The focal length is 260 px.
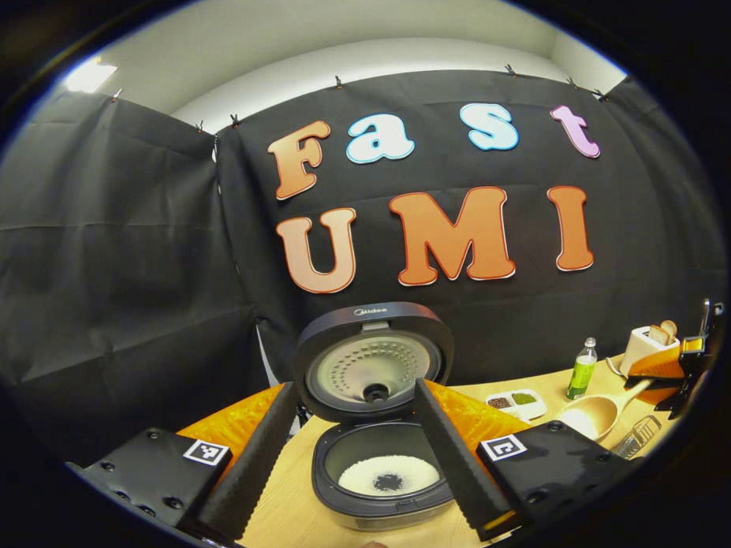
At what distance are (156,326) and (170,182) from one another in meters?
0.609

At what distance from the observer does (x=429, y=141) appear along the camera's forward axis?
705 mm

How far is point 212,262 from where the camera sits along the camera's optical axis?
858 mm

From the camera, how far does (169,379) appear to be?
1.706ft

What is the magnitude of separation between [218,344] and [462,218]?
37.51 inches

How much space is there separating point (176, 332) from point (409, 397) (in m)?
0.712

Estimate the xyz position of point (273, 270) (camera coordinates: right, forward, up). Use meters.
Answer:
(-0.379, 0.987, 0.016)

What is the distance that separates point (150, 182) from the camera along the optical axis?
58.5 centimetres

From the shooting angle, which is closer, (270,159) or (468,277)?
(468,277)

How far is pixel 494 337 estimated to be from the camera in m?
0.665

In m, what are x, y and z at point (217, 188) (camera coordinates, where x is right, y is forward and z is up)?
(-0.681, 0.963, 0.462)

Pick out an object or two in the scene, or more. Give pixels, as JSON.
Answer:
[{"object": "wooden spoon", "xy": [591, 415]}, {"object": "rice cooker", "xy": [386, 497]}]

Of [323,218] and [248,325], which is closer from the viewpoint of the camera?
[323,218]

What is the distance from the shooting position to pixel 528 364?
2.019ft

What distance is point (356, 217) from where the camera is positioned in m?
0.804

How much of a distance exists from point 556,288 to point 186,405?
3.968 feet

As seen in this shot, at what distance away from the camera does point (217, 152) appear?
3.166 feet

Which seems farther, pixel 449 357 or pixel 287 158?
pixel 287 158
